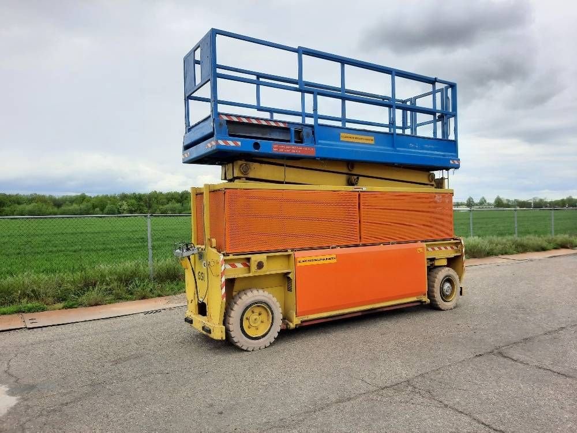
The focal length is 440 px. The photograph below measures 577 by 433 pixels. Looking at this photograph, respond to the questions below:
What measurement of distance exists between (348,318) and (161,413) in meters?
3.84

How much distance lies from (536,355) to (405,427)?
258cm

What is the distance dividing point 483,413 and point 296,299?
2.79 m

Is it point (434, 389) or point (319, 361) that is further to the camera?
point (319, 361)

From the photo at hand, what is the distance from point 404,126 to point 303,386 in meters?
6.21

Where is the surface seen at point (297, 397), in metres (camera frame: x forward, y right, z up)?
(4.15, 0.08, -1.69)

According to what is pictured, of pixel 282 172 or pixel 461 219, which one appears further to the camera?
pixel 461 219

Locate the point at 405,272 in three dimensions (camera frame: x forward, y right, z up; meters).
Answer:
(7.16, 1.88, -0.90)

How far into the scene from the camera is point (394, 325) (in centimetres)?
673

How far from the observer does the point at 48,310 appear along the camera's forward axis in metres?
7.86

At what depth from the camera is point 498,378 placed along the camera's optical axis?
452cm

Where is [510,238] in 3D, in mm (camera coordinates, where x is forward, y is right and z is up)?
(17312, 8643, -865)

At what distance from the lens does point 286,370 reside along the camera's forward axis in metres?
4.89

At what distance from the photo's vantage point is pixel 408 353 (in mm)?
5371

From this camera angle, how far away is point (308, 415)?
3766mm

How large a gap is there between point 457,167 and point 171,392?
21.3 feet

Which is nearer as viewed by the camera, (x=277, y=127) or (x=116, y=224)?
(x=277, y=127)

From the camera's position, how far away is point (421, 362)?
500cm

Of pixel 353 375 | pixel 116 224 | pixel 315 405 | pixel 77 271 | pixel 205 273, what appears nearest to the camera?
pixel 315 405

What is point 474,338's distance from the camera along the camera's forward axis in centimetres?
595

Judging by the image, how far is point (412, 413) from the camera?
378cm

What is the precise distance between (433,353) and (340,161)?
328 cm

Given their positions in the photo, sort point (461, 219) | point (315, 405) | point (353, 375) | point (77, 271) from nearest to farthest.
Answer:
point (315, 405) → point (353, 375) → point (77, 271) → point (461, 219)
